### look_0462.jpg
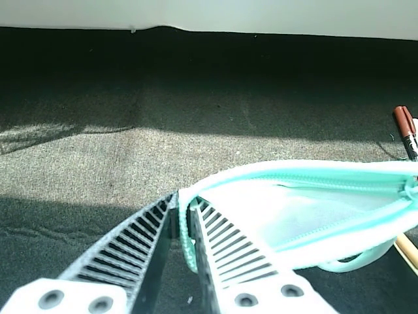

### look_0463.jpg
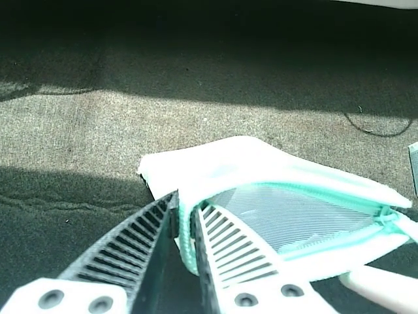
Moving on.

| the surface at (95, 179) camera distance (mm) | 239 |
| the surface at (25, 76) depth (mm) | 250 |
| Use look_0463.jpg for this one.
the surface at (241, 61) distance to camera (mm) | 249 |
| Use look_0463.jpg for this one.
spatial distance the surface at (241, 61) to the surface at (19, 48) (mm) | 191 |
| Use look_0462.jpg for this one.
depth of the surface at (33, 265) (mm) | 280 |
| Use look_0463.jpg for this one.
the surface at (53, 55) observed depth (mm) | 253 |
